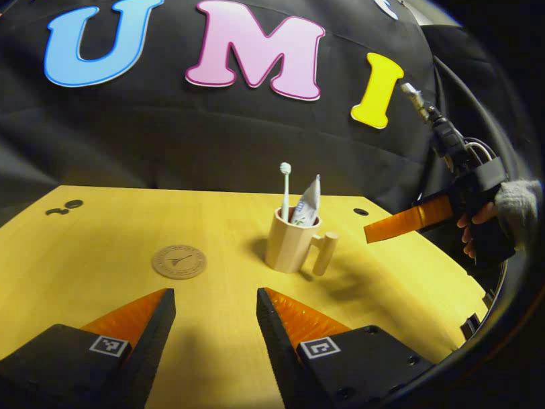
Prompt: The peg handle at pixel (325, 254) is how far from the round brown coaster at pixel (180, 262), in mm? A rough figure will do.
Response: 222mm

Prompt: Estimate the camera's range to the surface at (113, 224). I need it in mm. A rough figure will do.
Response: 343mm

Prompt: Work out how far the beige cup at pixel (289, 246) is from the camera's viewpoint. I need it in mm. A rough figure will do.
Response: 308mm

